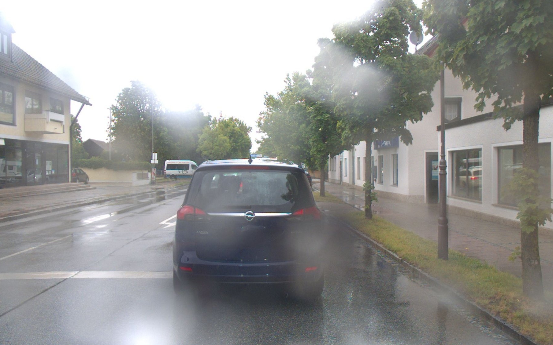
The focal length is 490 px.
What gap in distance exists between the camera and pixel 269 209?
208 inches

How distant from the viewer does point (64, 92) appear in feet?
109

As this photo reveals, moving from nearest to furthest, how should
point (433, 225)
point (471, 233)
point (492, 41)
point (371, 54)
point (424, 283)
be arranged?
point (492, 41)
point (424, 283)
point (471, 233)
point (371, 54)
point (433, 225)

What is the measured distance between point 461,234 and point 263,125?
40976 millimetres

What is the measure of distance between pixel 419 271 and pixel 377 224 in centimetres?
594

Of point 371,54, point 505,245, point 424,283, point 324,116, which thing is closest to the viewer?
point 424,283

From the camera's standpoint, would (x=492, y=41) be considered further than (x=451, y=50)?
No

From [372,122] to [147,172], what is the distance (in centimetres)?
3743

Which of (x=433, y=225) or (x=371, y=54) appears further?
(x=433, y=225)

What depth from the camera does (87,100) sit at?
36.4m

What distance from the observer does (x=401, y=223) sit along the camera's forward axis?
1353cm

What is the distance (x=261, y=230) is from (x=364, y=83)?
855cm

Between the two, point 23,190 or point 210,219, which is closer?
point 210,219

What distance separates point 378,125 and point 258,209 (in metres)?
9.11

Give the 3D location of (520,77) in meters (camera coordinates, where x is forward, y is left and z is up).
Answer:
(5.31, -2.63, 0.98)

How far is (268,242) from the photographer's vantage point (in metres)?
5.31

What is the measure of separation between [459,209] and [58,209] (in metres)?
15.0

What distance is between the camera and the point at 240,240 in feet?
17.1

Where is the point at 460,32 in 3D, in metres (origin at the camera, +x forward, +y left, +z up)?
(5.99, -2.24, 1.62)

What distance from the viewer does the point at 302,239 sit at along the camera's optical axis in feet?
17.5

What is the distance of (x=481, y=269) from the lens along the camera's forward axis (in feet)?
23.8

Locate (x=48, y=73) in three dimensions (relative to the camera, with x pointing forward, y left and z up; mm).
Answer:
(36297, 16821, 6986)

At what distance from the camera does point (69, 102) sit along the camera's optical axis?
35.8m
